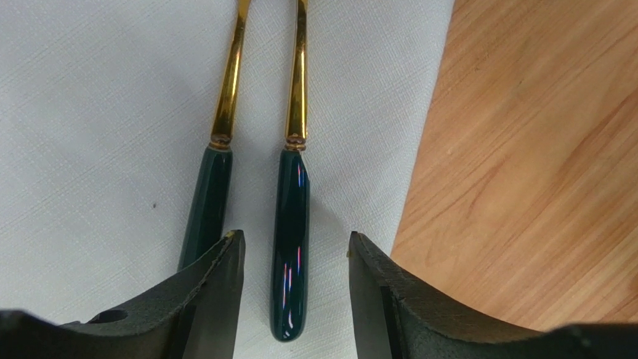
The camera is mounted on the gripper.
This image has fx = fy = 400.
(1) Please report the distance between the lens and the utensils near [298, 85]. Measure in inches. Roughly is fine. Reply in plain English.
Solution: The range from the camera to the utensils near [298, 85] is 6 inches.
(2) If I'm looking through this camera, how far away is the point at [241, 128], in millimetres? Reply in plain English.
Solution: From the lens, the point at [241, 128] is about 145 millimetres away.
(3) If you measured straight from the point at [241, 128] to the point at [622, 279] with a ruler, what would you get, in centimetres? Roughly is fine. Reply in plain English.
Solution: From the point at [241, 128] to the point at [622, 279] it is 21 centimetres.
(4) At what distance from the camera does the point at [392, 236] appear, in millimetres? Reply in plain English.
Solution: Seen from the camera, the point at [392, 236] lies at a depth of 172 millimetres.
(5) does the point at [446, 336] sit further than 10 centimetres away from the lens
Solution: nope
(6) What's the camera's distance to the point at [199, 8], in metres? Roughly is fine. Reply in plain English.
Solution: In this image, the depth of the point at [199, 8] is roughly 0.13 metres.
